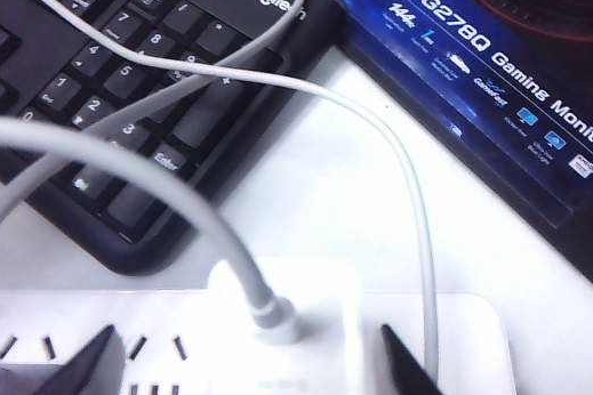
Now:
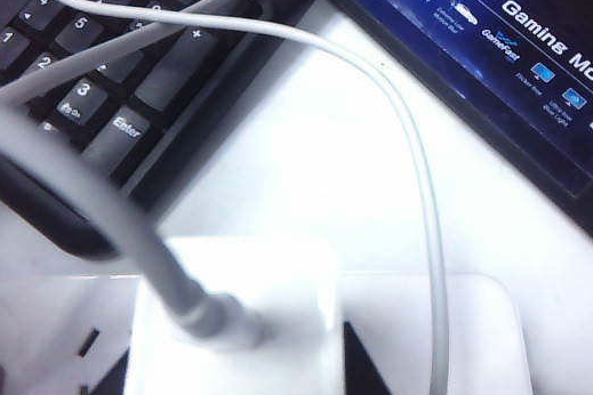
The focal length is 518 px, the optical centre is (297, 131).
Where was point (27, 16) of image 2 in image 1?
[79, 64]
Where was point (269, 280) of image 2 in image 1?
[304, 289]
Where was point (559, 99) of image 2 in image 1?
[541, 141]
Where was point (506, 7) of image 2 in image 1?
[495, 58]
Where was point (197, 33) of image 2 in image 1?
[226, 80]
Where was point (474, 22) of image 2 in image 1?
[467, 71]
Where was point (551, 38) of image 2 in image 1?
[534, 86]
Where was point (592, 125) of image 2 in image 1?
[570, 163]
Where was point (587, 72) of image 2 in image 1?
[567, 117]
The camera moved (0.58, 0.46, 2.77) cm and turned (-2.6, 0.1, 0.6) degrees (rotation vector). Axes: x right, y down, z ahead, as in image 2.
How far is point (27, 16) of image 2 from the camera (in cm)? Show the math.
In image 1: (79, 64)
Lens distortion: small
Corrected for the turn = (79, 64) rotated by (2.6, -0.1, -0.6) degrees = (76, 42)
Parallax in x = 76 − 27 = 49 px
Pixels from centre = 76 − 297 = -221 px
Depth = (focal length × move right − pixels from centre × move ahead) ÷ parallax = (518 × 0.58 − (-221) × 2.77) ÷ 49 = (300.44 − (-612.17)) ÷ 49 = 912.61 ÷ 49 = 18.6 cm
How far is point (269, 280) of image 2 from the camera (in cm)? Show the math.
In image 1: (304, 289)
Lens distortion: small
Corrected for the turn = (304, 289) rotated by (2.6, -0.1, -0.6) degrees = (305, 264)
Parallax in x = 305 − 269 = 36 px
Pixels from centre = 305 − 297 = 8 px
Depth = (focal length × move right − pixels from centre × move ahead) ÷ parallax = (518 × 0.58 − 8 × 2.77) ÷ 36 = (300.44 − 22.16) ÷ 36 = 278.28 ÷ 36 = 7.7 cm
